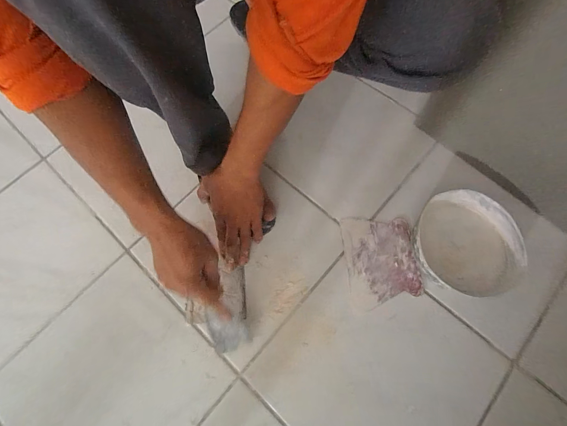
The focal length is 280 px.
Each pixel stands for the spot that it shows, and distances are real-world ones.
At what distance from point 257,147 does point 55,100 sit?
0.712 ft

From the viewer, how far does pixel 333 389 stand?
1.424ft

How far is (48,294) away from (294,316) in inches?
17.84

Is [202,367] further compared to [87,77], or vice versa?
[202,367]

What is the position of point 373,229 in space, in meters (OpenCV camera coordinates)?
(0.169, 0.031, 0.517)

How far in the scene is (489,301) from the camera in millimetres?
467

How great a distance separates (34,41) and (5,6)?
2.9cm

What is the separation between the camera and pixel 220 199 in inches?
17.80

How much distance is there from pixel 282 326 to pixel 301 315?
37 mm

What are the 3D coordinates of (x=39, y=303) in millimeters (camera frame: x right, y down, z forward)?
(-446, 166, 504)

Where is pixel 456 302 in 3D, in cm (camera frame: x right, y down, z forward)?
(29.1, 14.9, 46.3)

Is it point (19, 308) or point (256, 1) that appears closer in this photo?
point (256, 1)

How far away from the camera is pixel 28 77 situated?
26.7 centimetres

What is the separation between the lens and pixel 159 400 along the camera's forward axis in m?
0.441

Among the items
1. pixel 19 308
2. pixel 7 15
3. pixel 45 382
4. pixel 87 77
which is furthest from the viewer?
pixel 19 308

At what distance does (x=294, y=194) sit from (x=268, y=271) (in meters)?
0.157

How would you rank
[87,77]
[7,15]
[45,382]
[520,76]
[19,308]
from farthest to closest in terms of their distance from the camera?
[19,308], [45,382], [520,76], [87,77], [7,15]

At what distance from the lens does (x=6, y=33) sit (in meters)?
0.238

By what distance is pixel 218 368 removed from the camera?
458 mm

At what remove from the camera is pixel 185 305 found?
480 mm

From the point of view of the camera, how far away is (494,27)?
0.344 m

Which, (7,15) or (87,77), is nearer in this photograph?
(7,15)

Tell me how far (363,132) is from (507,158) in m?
0.254
